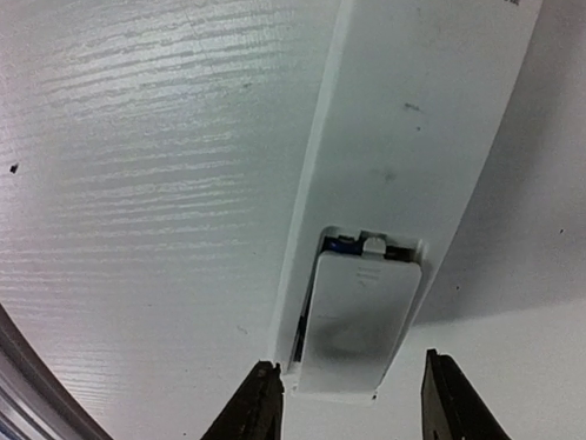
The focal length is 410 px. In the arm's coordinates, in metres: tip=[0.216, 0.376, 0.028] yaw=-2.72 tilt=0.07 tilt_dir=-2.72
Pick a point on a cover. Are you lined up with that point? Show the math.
Cover: pixel (358, 314)
Going straight down, the gripper lands at: (348, 352)
Offset right in the image: about 0.003 m
Offset up in the image: about 0.015 m
Image right, in the arm's axes = (cos(yaw), sin(yaw)) = (cos(-2.72), sin(-2.72)) = (-0.912, -0.409)
Image up, in the arm's axes = (-sin(yaw), cos(yaw)) = (0.409, -0.912)
Move = offset right * image right + offset up * image up = 0.003 * (-0.912, -0.409) + 0.015 * (0.409, -0.912) = (0.003, -0.015) m
Target = tip + move = (0.216, 0.376) + (0.003, -0.015) = (0.219, 0.361) m
Distance to move = sqrt(0.003^2 + (-0.015)^2) = 0.015 m
Lined up (within 0.02 m)? 0.015 < 0.02, so yes
